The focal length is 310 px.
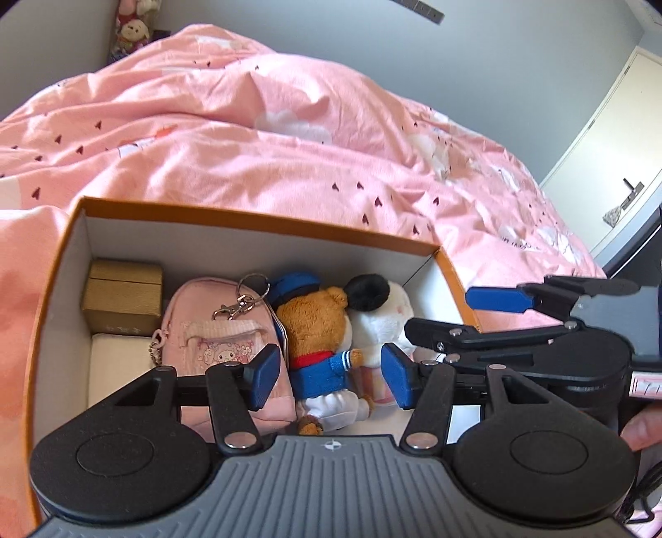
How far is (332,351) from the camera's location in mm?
221

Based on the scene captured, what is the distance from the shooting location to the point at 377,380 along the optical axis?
0.244 m

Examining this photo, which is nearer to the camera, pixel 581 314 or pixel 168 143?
pixel 581 314

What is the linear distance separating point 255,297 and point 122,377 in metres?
0.121

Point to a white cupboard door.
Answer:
[621, 123]

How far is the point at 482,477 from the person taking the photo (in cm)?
4.5

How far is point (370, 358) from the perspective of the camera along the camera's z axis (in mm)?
244

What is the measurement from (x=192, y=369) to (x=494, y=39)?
7.233ft

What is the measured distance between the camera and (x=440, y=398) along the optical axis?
0.078 m

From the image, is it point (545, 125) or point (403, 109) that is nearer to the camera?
point (403, 109)

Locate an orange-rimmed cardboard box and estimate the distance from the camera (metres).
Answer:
(257, 223), 0.201 metres

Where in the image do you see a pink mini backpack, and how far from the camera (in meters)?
(215, 331), 0.192 meters

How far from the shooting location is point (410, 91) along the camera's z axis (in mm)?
1646

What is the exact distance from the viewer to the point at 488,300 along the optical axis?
20.5 cm

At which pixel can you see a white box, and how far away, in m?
[118, 364], 0.171 m

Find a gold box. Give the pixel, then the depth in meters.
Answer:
(122, 296), 0.174 meters

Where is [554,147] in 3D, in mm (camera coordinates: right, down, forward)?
(1769, -1028, 1823)

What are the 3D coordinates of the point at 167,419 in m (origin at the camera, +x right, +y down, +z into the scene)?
(-0.040, 0.035, 0.061)

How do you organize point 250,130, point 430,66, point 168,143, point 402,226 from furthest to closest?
1. point 430,66
2. point 250,130
3. point 402,226
4. point 168,143

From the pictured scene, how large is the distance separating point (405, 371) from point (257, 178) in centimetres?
28.7

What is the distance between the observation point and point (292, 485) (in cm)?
4.7

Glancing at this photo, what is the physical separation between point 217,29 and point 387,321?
1003mm
